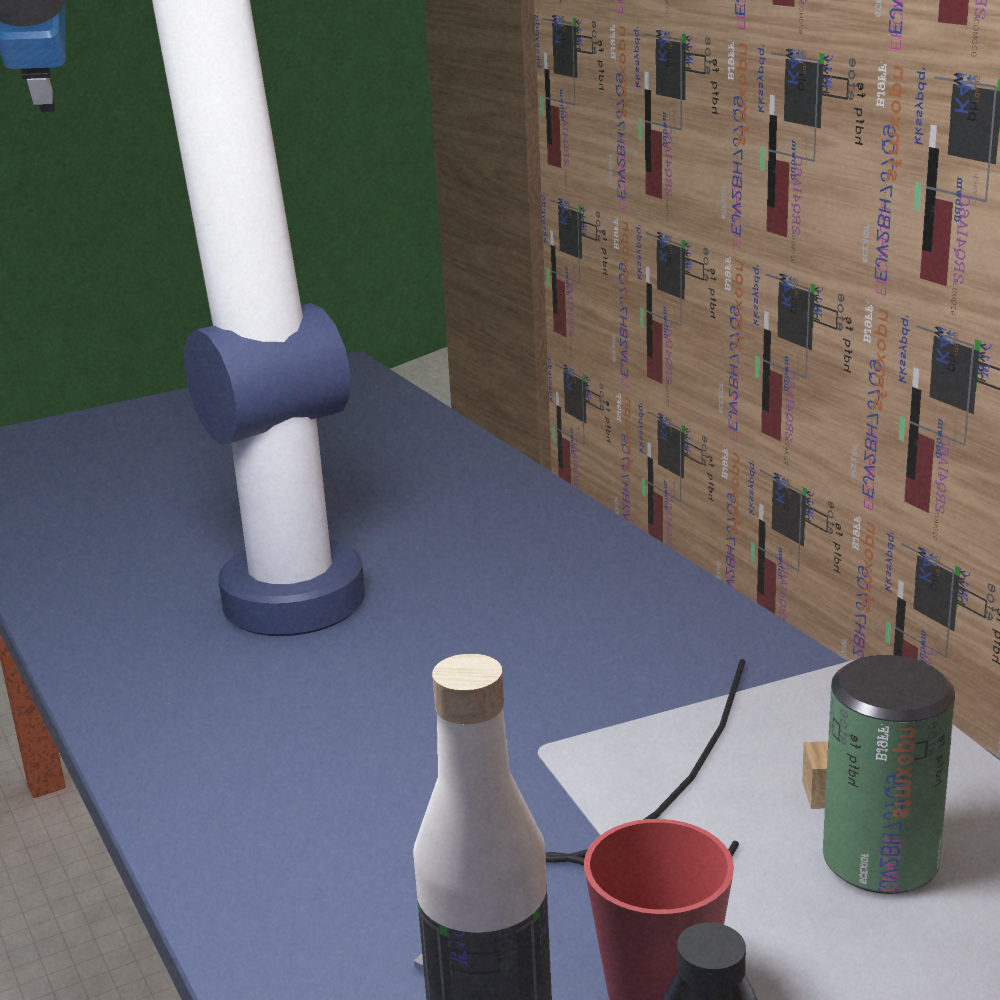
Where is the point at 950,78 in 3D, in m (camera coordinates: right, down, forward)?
(0.367, -0.343, 1.199)

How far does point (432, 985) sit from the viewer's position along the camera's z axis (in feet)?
2.24

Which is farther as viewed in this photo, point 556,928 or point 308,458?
point 308,458

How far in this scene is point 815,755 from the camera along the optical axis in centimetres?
91.0

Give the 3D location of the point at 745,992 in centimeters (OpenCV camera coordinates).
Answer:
(10.8, 21.8, 65.1)

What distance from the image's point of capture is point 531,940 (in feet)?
2.19

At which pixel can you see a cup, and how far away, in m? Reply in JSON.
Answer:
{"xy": [656, 881], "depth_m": 0.773}

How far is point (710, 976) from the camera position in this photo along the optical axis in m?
0.64

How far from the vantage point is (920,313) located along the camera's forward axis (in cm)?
129.4

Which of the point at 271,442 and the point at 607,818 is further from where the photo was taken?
the point at 271,442

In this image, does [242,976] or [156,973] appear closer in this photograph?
[242,976]

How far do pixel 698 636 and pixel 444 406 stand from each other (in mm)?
559

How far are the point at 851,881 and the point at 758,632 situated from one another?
300 mm

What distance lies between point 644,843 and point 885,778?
0.14m

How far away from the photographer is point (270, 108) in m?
3.78

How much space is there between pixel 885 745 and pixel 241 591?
53.9 centimetres

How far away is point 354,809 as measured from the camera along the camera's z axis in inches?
36.75

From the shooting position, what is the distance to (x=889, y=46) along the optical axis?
1.25 m
